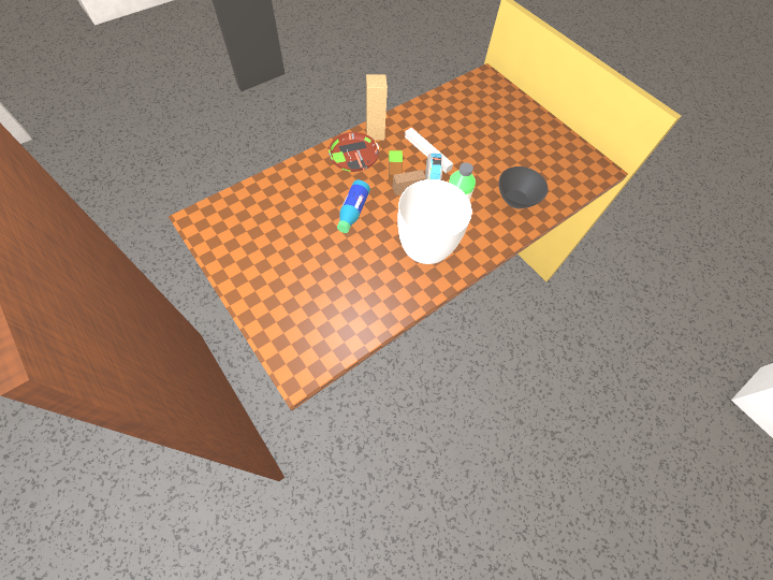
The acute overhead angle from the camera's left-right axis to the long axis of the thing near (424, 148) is 50°.
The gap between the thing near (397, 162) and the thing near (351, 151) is 3 centimetres.
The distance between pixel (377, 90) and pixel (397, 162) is 18 centimetres.
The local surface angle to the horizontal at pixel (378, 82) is 2°.
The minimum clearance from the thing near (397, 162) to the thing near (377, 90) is 7 centimetres.
